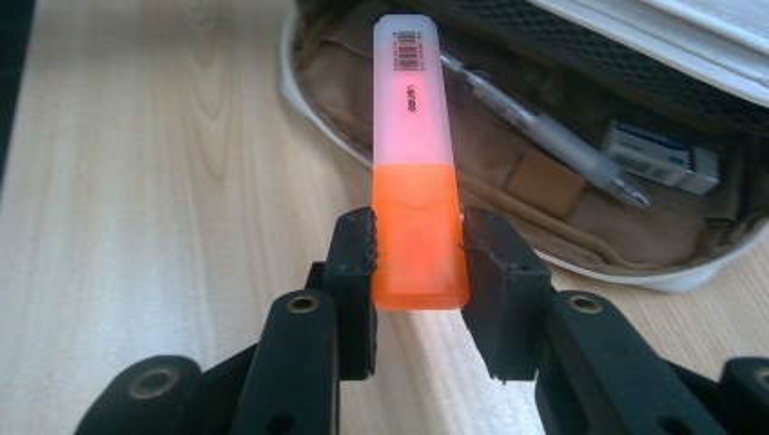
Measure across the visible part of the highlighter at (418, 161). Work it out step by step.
True size ≈ 1.9 cm
Endpoints: (375, 163), (453, 161)
Apparent size = √((453 - 375)² + (163 - 161)²) = 78 px
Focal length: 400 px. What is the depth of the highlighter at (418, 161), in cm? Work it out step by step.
Depth = focal length × true size / apparent size = 400 × 1.9 / 78 = 9.7 cm
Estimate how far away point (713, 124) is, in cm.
17.0
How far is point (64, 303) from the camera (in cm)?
15.6
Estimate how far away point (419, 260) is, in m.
0.083
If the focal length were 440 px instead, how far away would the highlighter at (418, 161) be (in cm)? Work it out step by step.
Depth = focal length × true size / apparent size = 440 × 1.9 / 78 = 10.7 cm
